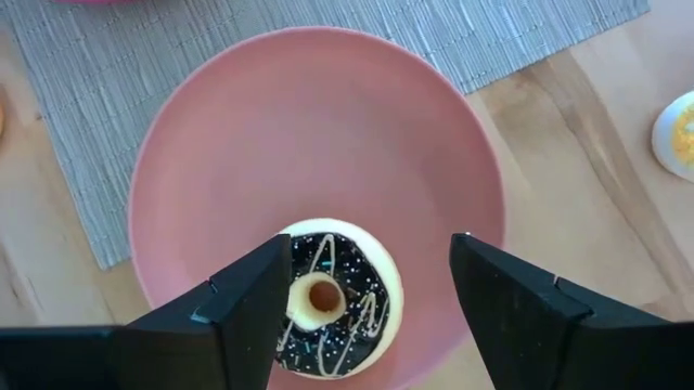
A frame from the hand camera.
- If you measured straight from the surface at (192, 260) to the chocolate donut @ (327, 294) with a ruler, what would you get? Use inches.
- 3.3 in
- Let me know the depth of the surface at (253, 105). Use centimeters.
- 20.3 cm
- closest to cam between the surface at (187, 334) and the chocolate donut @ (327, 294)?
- the surface at (187, 334)
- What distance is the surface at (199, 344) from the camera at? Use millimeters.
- 50 mm
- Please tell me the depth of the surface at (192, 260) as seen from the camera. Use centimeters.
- 20.6 cm
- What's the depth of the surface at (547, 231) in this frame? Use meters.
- 0.201 m
